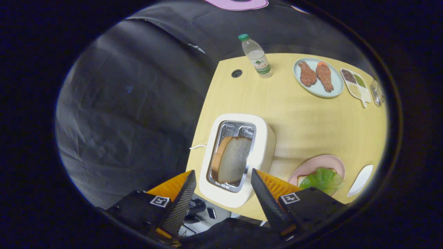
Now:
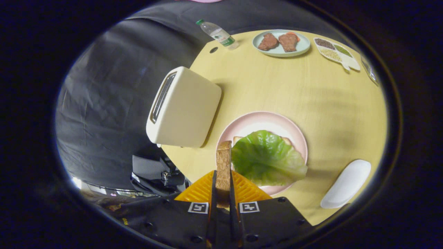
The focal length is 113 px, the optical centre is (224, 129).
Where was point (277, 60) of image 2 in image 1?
[319, 99]
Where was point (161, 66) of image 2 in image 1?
[165, 90]
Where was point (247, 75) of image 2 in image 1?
[296, 115]
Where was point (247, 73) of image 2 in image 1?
[296, 113]
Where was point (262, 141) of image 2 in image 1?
[323, 178]
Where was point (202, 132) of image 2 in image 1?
hidden
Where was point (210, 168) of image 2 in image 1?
hidden
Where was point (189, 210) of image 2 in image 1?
on the gripper
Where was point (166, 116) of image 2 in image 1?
hidden
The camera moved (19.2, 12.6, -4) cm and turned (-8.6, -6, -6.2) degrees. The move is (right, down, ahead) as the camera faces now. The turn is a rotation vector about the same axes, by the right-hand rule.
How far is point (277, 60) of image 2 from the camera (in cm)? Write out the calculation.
In image 1: (319, 99)
Lens distortion: too large to triangulate
Depth by eye ≈ 25.5 cm
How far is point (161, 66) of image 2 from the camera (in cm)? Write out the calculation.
In image 1: (165, 90)
Lens distortion: too large to triangulate
Depth by eye ≈ 56.3 cm
